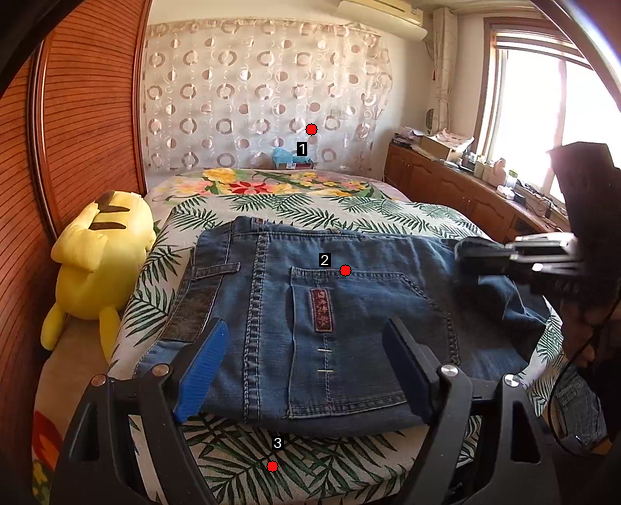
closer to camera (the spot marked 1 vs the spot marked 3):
the spot marked 3
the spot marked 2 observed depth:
24.5 centimeters
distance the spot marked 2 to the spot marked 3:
19.2 centimeters
